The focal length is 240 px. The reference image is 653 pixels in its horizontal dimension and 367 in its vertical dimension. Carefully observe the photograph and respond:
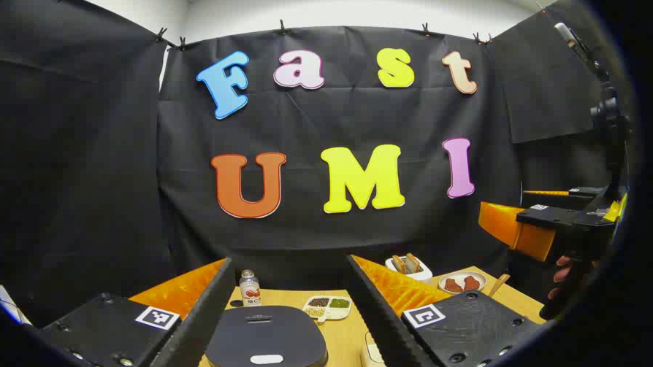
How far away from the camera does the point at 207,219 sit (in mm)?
850

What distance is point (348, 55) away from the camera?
866 mm

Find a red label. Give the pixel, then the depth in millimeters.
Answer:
[248,288], 601 millimeters

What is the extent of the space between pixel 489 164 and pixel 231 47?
1.293 metres

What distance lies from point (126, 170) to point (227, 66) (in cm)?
66.4

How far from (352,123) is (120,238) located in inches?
41.62

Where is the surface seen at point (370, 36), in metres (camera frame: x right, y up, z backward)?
(0.233, 0.753, -0.865)

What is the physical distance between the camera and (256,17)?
105.3 centimetres

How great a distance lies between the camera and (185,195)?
0.830 m

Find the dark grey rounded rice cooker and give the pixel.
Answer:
(266, 349)

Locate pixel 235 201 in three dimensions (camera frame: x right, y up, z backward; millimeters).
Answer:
(-354, -88, -866)

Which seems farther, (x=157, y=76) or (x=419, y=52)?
(x=419, y=52)

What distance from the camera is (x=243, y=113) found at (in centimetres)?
85.9

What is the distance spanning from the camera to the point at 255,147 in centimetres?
87.0

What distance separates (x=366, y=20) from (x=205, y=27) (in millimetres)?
1052

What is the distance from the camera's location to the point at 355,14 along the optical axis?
101.0 centimetres

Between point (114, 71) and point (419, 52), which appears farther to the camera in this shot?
point (419, 52)

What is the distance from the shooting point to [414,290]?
9.9 cm
